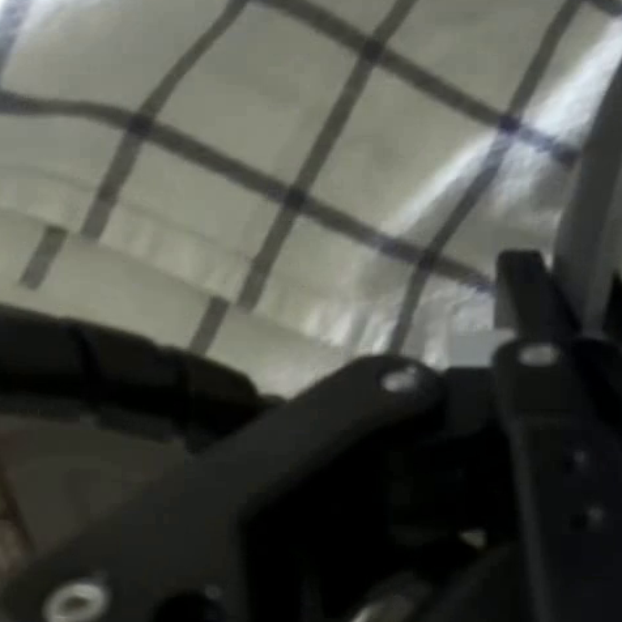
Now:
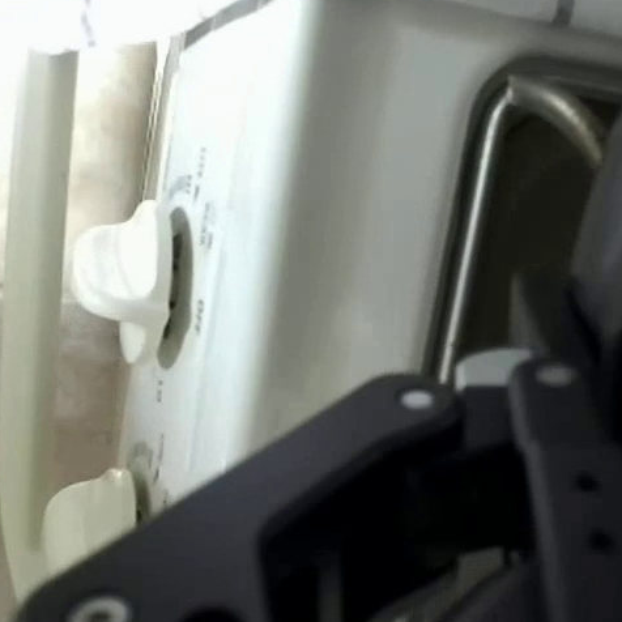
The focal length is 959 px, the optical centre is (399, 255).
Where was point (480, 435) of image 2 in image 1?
on the gripper
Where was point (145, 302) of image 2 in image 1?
out of view
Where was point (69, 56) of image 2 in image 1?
out of view
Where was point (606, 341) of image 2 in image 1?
on the gripper
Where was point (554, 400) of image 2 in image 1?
on the gripper
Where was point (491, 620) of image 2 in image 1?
on the gripper
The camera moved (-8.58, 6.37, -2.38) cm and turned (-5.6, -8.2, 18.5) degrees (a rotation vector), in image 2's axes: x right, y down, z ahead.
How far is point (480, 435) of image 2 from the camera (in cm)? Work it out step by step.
In image 1: it moves with the camera, so can't triangulate
Estimated depth: about 12.3 cm
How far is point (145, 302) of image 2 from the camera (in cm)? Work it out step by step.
In image 1: out of view, so can't triangulate
Estimated depth: about 26.8 cm
